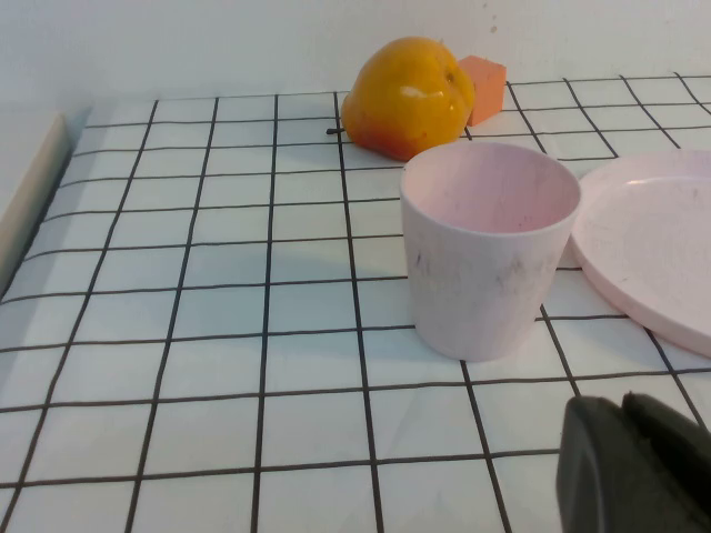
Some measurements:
1. After a horizontal flip of this frame, like a selfie preview, where would the cup appear: left or right?
left
2. Were the photo printed and hung upside down on a wall, which of the small orange block at (487, 74) or the cup would be seen nearer the floor?
the small orange block
3. If a portrait-mode effect kept the foreground crisp and blurred the background, which of the cup or the small orange block at (487, 74) would end up blurrier?
the small orange block
4. If the camera pans right, will the gridded cloth at (218, 369) drift toward the middle of the frame?
no
5. Does the small orange block at (487, 74) fall short of being as far from the camera as the cup?
no
